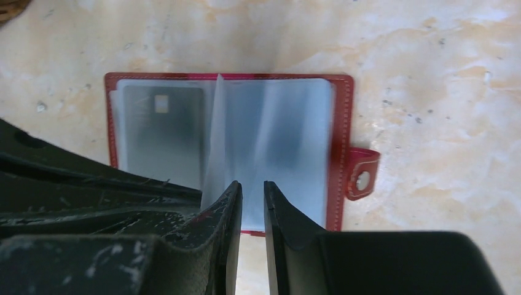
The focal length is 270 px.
> My fingers vs the red card holder at <359, 165>: how far apart, left to right? Answer in a sentence.
The side offset from the fingertips to the red card holder at <359, 165> works out to 5.0 cm to the right.
> Is the dark grey VIP card at <163, 110> positioned to the left or right of the gripper in this frame? Answer in a sentence.
Relative to my fingers, the dark grey VIP card at <163, 110> is on my left.
> What forward distance along the gripper's pointing direction separates the fingertips from the dark grey VIP card at <163, 110>? Answer in a sentence.
The forward offset of the dark grey VIP card at <163, 110> from the gripper's fingertips along the tool axis is 4.5 cm.
> Range to the red card holder at <359, 165>? Answer in a sentence.
In this image, the depth of the red card holder at <359, 165> is roughly 12.3 cm.
